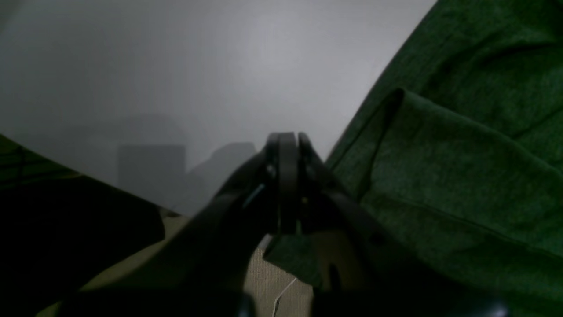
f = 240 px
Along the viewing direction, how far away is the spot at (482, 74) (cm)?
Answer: 15.4 cm
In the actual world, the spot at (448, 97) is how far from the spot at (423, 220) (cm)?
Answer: 8.4 cm
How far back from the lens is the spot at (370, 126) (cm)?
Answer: 16.2 cm
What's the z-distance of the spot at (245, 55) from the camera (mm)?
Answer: 165 mm
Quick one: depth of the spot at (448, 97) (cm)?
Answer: 15.5 cm
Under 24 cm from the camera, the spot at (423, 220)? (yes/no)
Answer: yes
